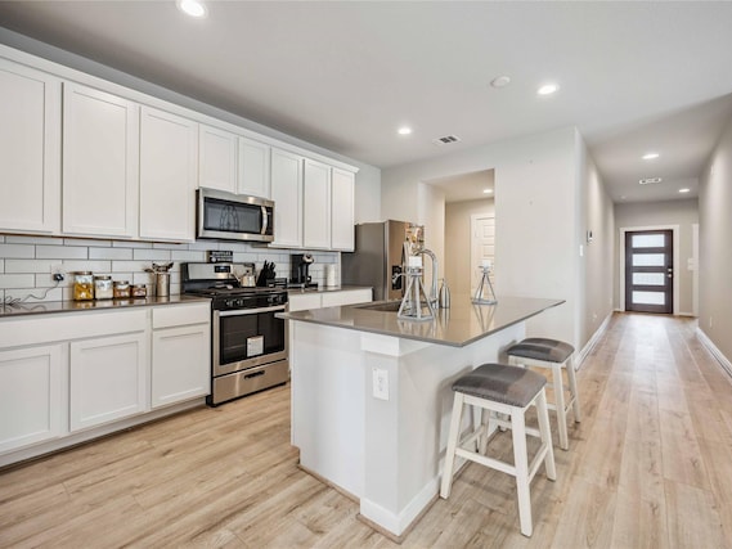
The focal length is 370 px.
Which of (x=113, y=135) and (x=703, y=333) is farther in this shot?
(x=703, y=333)

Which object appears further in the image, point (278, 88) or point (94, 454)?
point (278, 88)

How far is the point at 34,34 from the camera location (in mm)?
2396

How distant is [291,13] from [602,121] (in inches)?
131

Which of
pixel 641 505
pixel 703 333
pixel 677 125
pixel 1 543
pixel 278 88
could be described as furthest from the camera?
pixel 703 333

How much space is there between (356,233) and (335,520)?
3647mm

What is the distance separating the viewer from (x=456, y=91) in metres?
3.17

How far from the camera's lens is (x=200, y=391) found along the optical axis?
2.85 metres

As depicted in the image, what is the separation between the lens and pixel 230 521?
164 centimetres

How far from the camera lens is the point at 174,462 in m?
2.13

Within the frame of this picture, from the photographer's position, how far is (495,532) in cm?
158

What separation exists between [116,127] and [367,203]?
3.43m

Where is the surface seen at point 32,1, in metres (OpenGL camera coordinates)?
(-1.93, 1.58, -2.08)

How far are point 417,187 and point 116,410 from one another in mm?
4370

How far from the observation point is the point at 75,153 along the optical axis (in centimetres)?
238

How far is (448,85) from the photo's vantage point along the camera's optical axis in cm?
305

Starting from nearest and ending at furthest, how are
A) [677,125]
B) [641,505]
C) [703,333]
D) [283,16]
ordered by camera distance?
[641,505]
[283,16]
[677,125]
[703,333]

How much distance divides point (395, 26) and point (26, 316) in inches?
109

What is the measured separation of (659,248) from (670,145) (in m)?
5.01

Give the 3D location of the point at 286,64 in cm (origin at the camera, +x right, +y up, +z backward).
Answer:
(-60, 158, -274)

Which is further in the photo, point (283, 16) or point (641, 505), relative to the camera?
point (283, 16)

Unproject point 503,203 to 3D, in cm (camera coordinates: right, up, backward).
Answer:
(167, 86, -446)

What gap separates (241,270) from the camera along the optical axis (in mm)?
3788
